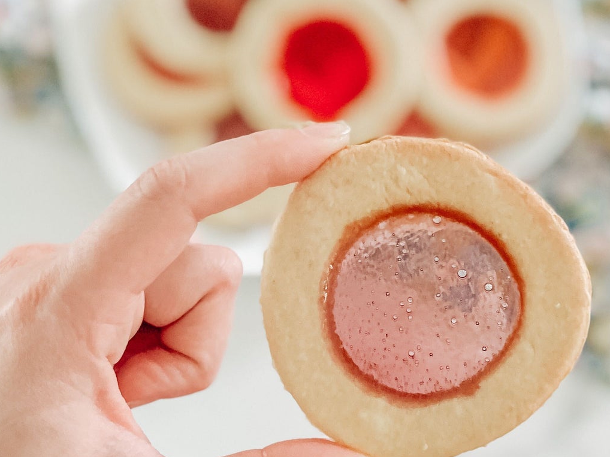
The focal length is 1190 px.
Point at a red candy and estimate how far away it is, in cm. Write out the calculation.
Position in the image: (325, 67)
Edges: (322, 18), (327, 120)
Size in the image = √((327 − 322)² + (120 − 18)²) = 102 px
Real size ≈ 3.8 cm
Depth = focal length × real size / size in the image = 1190 × 3.8 / 102 = 44.3 cm
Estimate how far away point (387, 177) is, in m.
0.314
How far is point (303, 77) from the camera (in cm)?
45.2
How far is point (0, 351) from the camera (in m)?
0.314
